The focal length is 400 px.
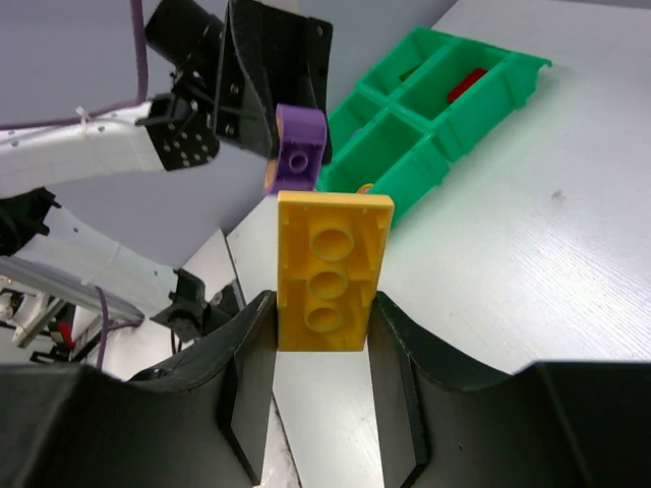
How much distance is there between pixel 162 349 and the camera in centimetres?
80.4

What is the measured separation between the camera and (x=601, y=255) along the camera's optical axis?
1.261 ft

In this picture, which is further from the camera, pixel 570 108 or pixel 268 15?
pixel 570 108

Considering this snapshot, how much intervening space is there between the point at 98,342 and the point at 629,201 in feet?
3.771

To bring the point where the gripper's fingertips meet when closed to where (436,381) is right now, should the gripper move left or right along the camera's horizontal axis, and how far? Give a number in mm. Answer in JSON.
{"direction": "right", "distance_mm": 18}

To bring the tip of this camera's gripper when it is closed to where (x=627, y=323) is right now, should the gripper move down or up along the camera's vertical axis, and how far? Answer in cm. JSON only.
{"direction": "down", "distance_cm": 5.0}

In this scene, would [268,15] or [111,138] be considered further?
[111,138]

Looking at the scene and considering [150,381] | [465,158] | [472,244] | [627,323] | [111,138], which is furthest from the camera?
[465,158]

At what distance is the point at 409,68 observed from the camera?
68.8cm

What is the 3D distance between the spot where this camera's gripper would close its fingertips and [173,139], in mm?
299

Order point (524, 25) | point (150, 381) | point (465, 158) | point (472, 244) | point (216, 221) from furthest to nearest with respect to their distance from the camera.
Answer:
point (216, 221)
point (524, 25)
point (465, 158)
point (472, 244)
point (150, 381)

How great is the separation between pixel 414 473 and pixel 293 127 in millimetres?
202

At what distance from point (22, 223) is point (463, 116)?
536 millimetres

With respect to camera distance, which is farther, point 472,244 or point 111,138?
point 472,244

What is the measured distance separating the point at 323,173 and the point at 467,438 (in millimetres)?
588

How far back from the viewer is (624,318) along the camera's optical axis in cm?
34.7

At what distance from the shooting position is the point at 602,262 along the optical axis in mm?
381

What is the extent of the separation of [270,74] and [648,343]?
0.373 metres

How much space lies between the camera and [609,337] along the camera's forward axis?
0.347 m

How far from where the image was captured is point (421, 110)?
23.94 inches

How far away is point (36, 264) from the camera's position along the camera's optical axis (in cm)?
72.6

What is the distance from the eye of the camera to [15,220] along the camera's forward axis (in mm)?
431

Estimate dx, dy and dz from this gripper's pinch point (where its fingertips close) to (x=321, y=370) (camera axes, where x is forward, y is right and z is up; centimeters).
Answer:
(38.0, 0.0, -14.9)

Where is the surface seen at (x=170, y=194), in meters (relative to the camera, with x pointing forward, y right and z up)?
(0.823, -0.312, 0.098)

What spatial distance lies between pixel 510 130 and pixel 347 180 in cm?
23.9

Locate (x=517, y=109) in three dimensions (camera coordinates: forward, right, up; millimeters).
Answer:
(543, 267, 182)

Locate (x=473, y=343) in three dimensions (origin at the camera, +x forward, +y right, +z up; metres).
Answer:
(0.420, 0.159, -0.106)
